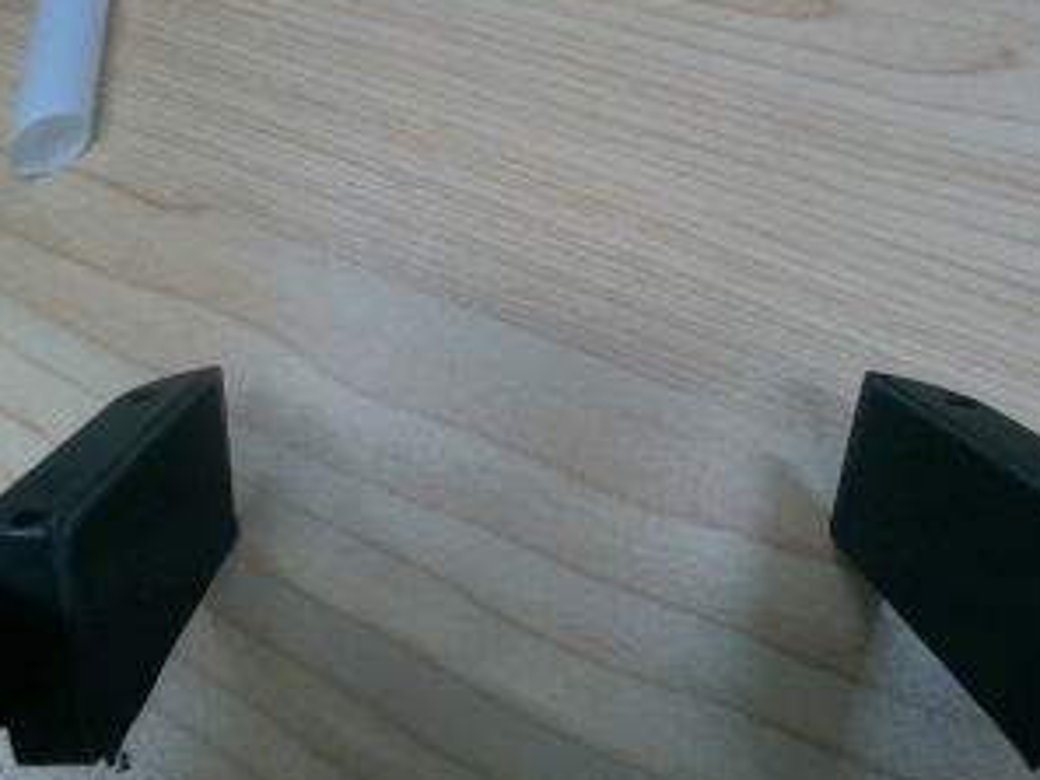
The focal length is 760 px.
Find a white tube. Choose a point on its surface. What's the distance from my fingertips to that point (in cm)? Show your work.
Where the fingertips would meet: pixel (517, 439), depth ≈ 11.2 cm
White tube: pixel (57, 82), depth ≈ 13.1 cm
Ahead = object depth − fingertip depth = 13.1 − 11.2 = 1.9 cm
Right of the fingertips ≈ -7.8 cm
Down from the fingertips ≈ -6.0 cm
Distance = √(ahead² + right² + down²) = √(1.9² + (-7.8)² + (-6.0)²) = 10.0 cm
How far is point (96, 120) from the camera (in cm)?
13.6
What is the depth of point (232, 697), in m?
0.092
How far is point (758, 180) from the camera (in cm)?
12.9
